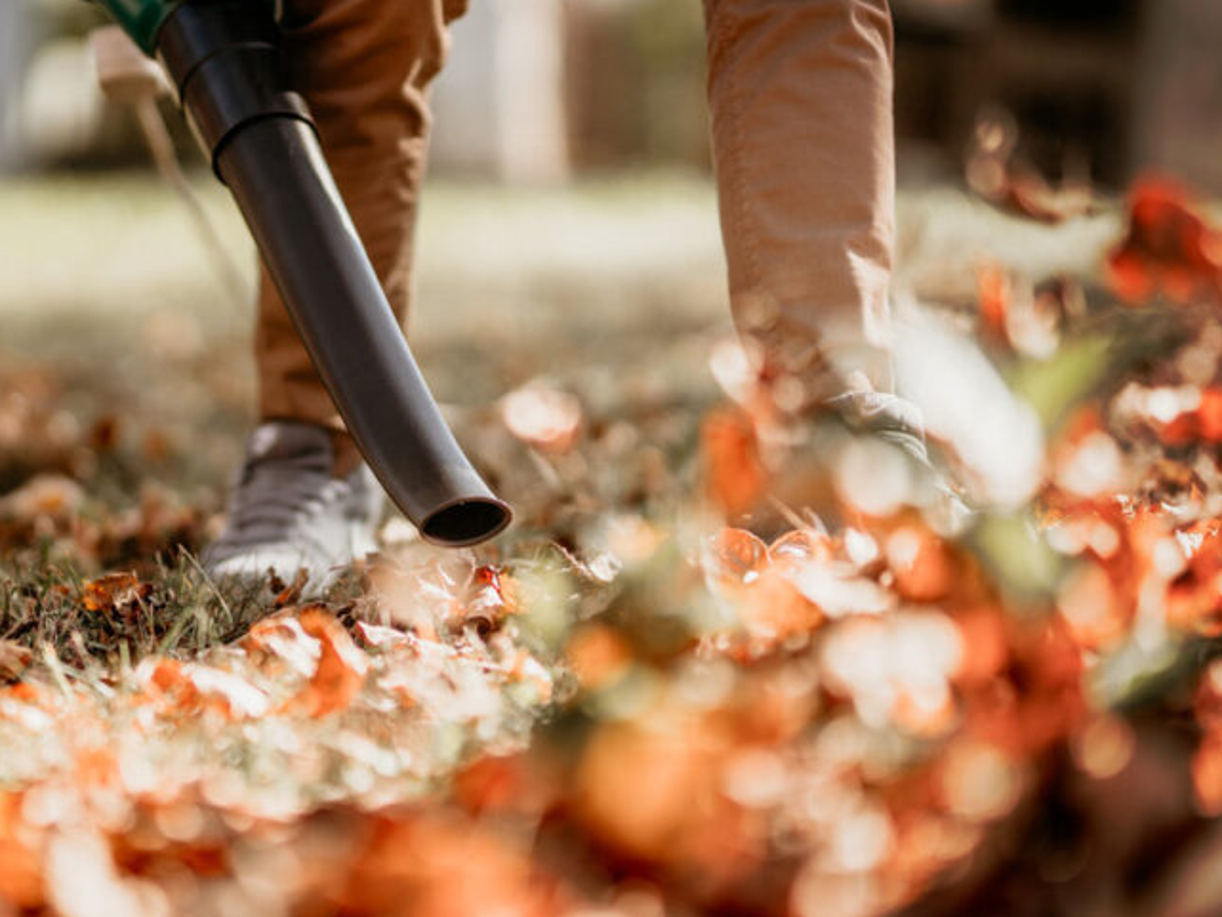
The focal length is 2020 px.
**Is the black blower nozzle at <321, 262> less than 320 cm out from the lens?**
yep

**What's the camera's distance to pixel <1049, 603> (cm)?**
99.4 cm

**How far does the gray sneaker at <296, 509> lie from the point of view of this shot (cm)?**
157.4 cm

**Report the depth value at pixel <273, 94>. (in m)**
1.453 m

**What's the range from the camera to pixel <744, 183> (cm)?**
142.3 cm

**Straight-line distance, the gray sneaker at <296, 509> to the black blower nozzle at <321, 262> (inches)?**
9.8 in

